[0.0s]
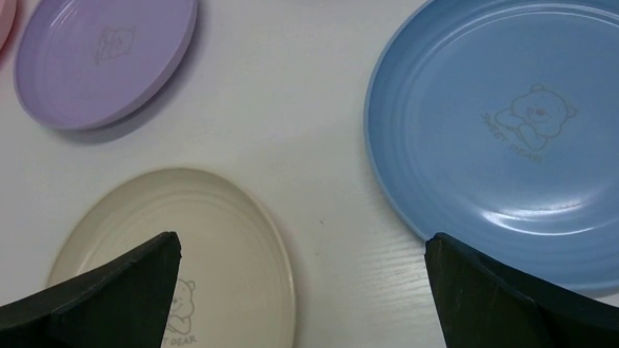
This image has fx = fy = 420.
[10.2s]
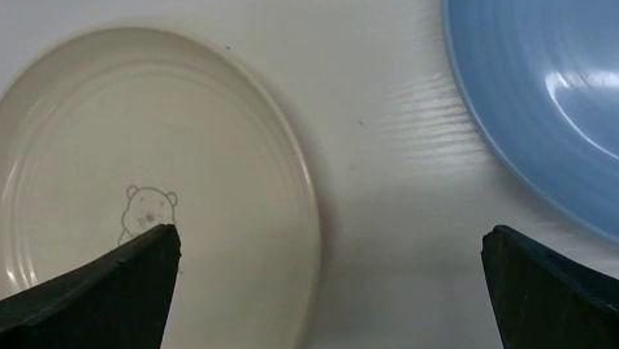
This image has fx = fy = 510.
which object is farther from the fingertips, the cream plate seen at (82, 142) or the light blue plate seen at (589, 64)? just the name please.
cream plate
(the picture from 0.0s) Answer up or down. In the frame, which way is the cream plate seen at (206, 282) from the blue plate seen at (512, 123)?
down
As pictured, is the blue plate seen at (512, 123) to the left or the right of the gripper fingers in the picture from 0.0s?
right
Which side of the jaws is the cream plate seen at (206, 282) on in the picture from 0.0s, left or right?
left
